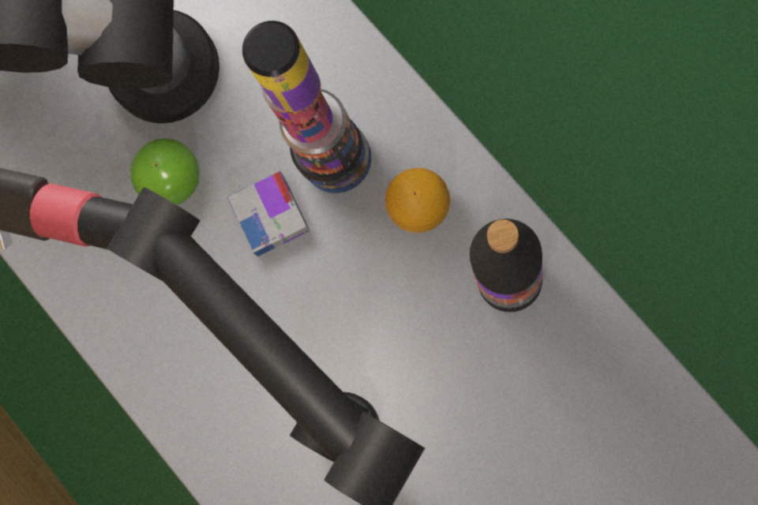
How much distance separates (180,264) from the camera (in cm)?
128.5

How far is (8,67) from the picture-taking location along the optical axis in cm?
155.9

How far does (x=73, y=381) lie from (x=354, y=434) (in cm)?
151.6

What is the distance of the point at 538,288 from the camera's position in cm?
161.5

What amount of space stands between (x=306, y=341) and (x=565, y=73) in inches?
43.34

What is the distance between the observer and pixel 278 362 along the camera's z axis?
4.055 ft

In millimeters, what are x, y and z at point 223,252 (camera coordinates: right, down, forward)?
(-188, 0, 1719)

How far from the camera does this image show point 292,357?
4.064 feet

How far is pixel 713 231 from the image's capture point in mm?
2530

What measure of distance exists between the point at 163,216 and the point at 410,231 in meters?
0.432

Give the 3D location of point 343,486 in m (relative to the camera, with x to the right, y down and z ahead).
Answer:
(-0.029, 0.194, 1.185)

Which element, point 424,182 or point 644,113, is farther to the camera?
point 644,113

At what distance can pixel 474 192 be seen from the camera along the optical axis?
1696 millimetres

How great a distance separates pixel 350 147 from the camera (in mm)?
1605

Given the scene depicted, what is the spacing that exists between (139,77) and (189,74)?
0.433ft

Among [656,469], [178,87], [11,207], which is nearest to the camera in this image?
[11,207]

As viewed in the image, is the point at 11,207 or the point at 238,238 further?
the point at 238,238
